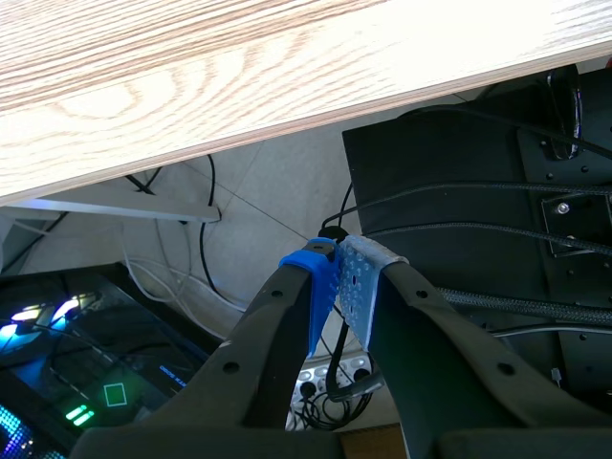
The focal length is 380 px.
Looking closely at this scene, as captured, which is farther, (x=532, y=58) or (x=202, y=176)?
(x=202, y=176)

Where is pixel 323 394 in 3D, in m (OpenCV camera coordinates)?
(0.035, 0.358, 0.854)

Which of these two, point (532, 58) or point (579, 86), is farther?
point (579, 86)

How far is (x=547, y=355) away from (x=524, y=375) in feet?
1.145

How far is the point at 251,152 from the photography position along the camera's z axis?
89.0 centimetres

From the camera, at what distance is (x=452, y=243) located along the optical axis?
35.9 cm

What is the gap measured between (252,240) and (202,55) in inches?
29.49

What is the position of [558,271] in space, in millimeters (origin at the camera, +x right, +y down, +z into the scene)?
(228, 30, 339)

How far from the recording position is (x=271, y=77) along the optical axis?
6.03 inches

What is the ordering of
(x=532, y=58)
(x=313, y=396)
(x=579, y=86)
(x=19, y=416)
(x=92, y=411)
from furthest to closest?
(x=313, y=396) > (x=92, y=411) > (x=19, y=416) > (x=579, y=86) > (x=532, y=58)

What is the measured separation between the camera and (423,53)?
0.144m

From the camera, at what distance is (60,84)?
6.55 inches

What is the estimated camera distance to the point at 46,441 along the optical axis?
450mm

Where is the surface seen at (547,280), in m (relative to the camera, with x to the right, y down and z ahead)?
(0.219, 0.040, 0.342)

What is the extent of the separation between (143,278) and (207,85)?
88.0 centimetres

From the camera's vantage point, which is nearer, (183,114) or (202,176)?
(183,114)

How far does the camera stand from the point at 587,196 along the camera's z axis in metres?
0.326

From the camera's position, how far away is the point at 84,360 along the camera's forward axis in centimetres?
71.9

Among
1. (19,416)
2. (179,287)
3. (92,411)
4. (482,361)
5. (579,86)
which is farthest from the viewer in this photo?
(179,287)

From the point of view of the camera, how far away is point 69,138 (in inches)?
6.55

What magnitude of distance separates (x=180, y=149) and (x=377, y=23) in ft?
0.311

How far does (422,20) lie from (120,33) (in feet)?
0.418

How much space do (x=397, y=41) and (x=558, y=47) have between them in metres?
0.059
